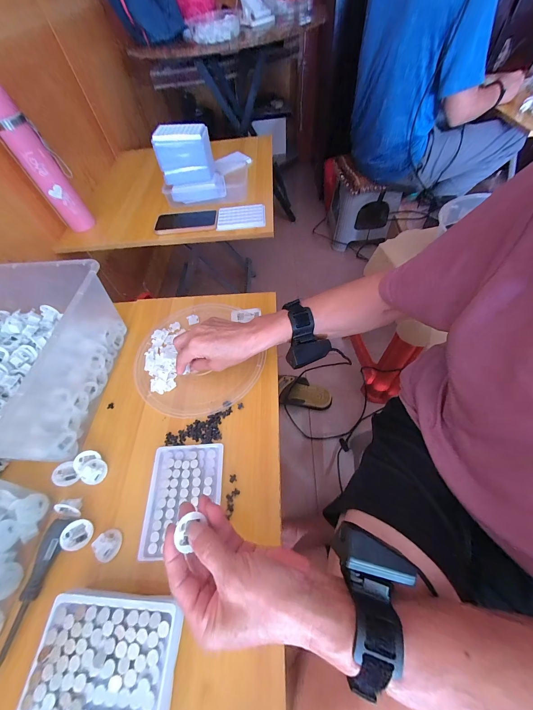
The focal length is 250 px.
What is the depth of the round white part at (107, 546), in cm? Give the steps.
Edge pixels: (95, 557), (121, 532)
Real span ≈ 4.5 cm
Span in pixels = √((121 − 95)² + (557 − 532)²) = 36 px
Depth = focal length × real span ÷ span in pixels = 250 × 4.5 ÷ 36 = 31.2 cm
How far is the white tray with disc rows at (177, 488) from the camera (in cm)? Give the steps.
Edge pixels: (181, 446), (160, 560)
Real span ≈ 15.2 cm
Span in pixels = √((181 − 160)² + (560 − 446)²) = 116 px
Depth = focal length × real span ÷ span in pixels = 250 × 15.2 ÷ 116 = 32.8 cm
